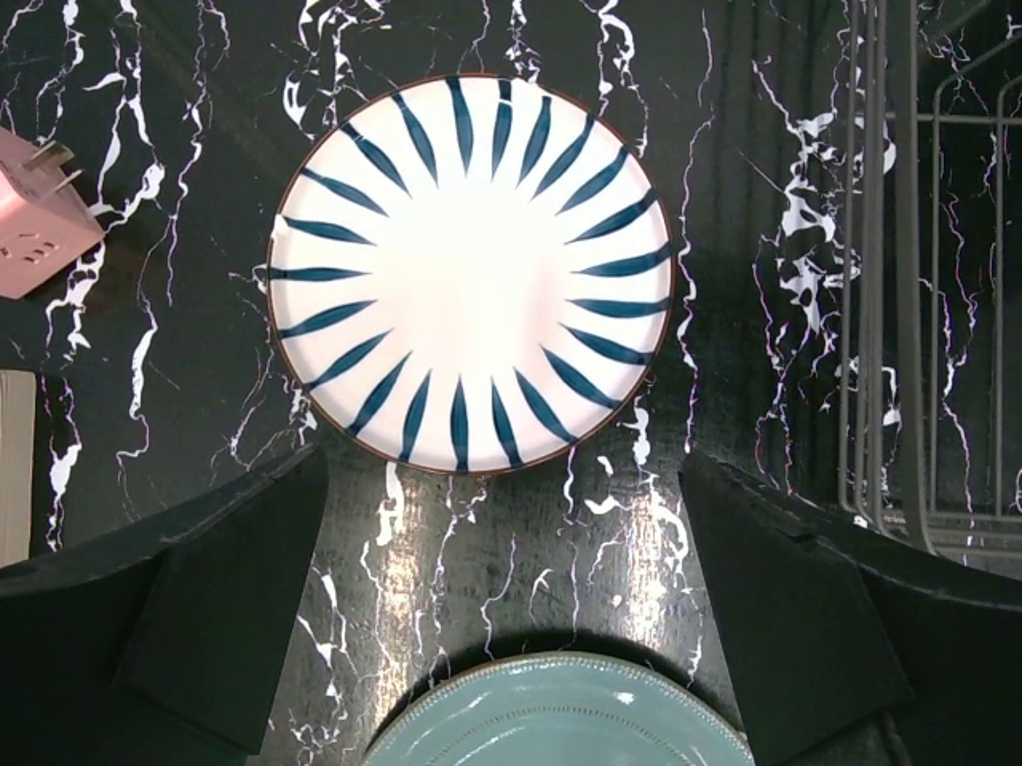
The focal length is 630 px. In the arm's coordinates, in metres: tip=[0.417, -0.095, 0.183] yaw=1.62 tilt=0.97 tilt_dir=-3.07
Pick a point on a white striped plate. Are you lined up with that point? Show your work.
White striped plate: pixel (471, 272)
Spot straight below the gripper: (518, 461)
Gap right in the picture ≈ -0.024 m
Gap up in the picture ≈ 0.096 m
Picture right, in the arm's axes = (cos(yaw), sin(yaw)) = (cos(1.62), sin(1.62)) = (-0.049, 0.999)
Picture up, in the arm's axes = (-sin(yaw), cos(yaw)) = (-0.999, -0.049)
Move = gap right · picture right + gap up · picture up = -0.024 · (-0.049, 0.999) + 0.096 · (-0.999, -0.049) = (-0.095, -0.029) m
Goal = tip + move = (0.417, -0.095) + (-0.095, -0.029) = (0.322, -0.124) m
Length of the move = √((-0.095)² + (-0.029)²) = 0.099 m
Lined up (within 0.02 m)? 0.099 ≥ 0.02, so no
